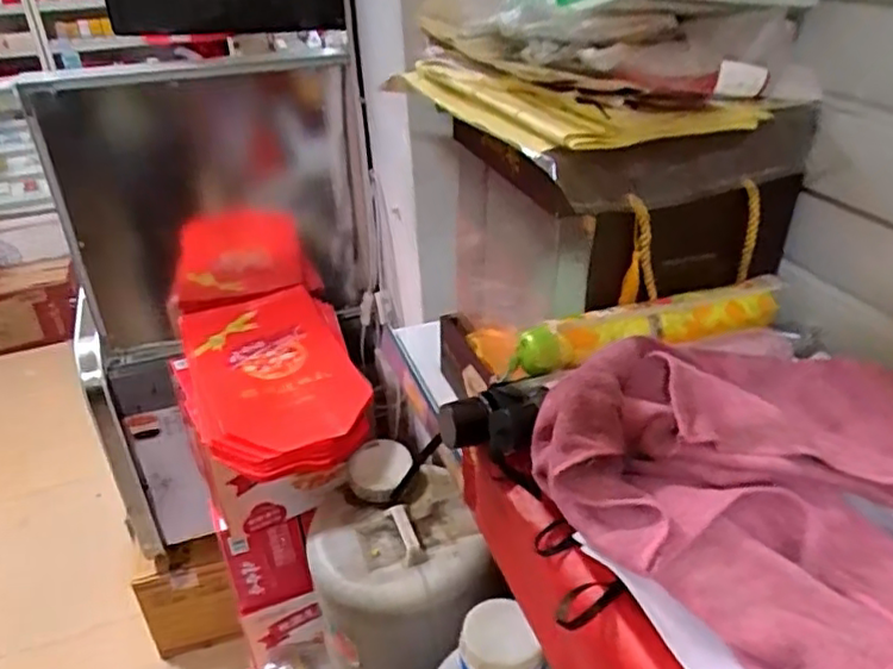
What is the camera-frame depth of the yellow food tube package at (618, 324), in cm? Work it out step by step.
Edge pixels: (480, 357), (778, 300)
Actual size parallel to the image plane ≈ 25.6 cm
Size in the image = √((778 − 480)² + (357 − 300)²) = 303 px
Focal length ≈ 700 px
Depth = focal length × actual size / size in the image = 700 × 25.6 / 303 = 59.1 cm
